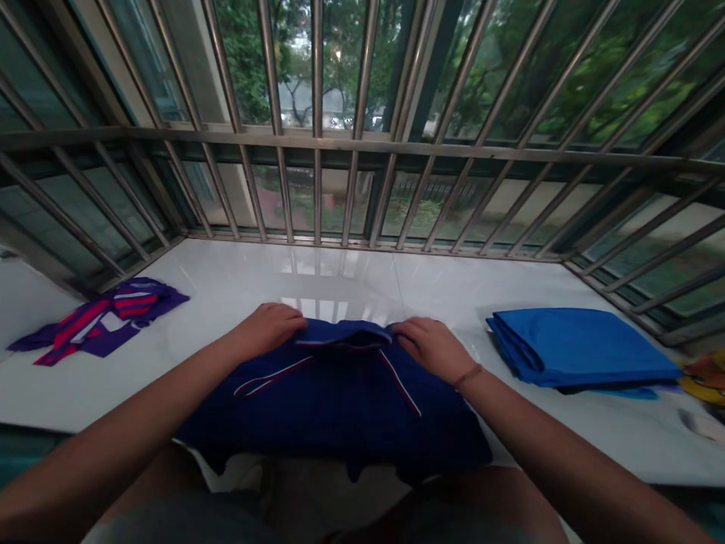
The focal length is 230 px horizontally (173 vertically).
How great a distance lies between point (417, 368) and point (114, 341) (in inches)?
24.84

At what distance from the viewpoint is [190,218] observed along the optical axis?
82.4 centimetres

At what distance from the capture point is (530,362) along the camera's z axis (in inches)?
19.50

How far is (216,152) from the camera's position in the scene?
64.2cm

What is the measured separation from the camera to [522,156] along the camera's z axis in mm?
609

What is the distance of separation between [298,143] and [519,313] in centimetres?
74.9

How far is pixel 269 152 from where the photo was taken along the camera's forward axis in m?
0.64

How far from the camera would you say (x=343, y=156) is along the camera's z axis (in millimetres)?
670

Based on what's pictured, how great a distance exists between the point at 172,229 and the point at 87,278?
0.33 m

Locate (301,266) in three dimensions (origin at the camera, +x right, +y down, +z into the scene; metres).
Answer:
(-0.264, -0.030, 0.987)

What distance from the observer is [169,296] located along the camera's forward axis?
1.847ft

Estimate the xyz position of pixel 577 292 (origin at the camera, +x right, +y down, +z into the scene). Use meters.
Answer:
(0.692, 0.087, 0.845)

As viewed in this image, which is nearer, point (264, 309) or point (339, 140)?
point (264, 309)

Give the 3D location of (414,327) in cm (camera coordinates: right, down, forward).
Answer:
(8.8, 12.7, 42.5)

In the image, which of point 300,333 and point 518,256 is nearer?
point 300,333

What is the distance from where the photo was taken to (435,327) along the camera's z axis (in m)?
0.43

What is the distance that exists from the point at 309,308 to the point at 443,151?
106.1 cm

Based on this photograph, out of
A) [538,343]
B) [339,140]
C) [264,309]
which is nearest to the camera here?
[264,309]

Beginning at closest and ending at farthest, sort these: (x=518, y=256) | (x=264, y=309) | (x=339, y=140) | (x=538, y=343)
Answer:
(x=264, y=309), (x=538, y=343), (x=339, y=140), (x=518, y=256)

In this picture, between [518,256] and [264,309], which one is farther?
[518,256]

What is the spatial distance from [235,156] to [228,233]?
348 millimetres

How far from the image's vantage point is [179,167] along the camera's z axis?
23.59 inches

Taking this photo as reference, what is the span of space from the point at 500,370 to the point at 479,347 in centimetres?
7.0
